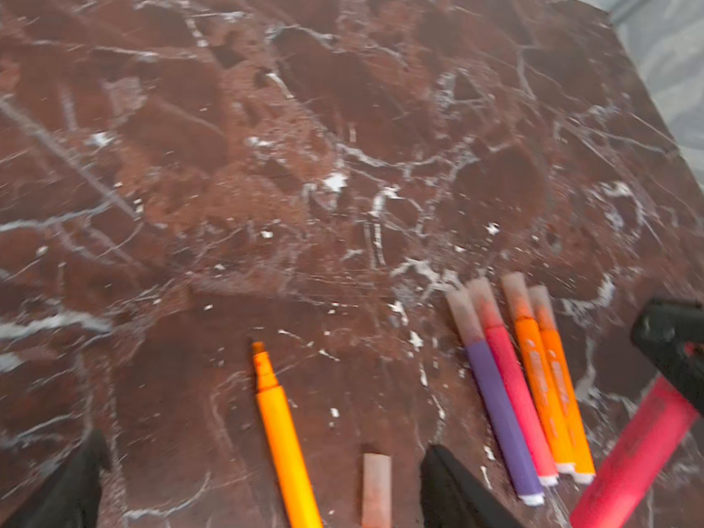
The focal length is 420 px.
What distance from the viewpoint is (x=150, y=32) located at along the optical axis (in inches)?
11.30

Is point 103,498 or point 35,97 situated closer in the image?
point 103,498

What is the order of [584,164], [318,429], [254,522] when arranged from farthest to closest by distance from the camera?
[584,164] > [318,429] > [254,522]

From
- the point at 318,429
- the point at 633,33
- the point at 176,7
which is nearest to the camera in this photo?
the point at 318,429

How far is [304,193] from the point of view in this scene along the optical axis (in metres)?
0.313

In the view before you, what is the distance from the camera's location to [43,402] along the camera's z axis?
185mm

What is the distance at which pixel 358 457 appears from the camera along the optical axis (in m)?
0.267

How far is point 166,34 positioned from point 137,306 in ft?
0.668

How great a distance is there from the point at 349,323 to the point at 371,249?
0.196 ft

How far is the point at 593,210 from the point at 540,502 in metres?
0.302

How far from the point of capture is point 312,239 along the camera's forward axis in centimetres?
30.3

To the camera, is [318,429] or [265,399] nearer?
[265,399]

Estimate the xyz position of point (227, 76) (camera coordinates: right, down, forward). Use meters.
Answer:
(-0.099, -0.139, 0.312)

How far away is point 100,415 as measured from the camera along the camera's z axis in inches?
7.75

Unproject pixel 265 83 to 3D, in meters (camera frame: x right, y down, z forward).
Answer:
(-0.072, -0.139, 0.330)

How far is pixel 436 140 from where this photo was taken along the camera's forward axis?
416 millimetres

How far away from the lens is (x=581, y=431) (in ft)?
1.163

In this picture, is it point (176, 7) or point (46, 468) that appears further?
point (176, 7)

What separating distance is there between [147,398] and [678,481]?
42.0cm

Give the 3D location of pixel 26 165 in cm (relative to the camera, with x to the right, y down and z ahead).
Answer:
(-19.1, -5.4, 21.1)

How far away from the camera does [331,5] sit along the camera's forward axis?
410mm

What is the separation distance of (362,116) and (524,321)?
0.202m

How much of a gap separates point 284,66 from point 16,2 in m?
0.203
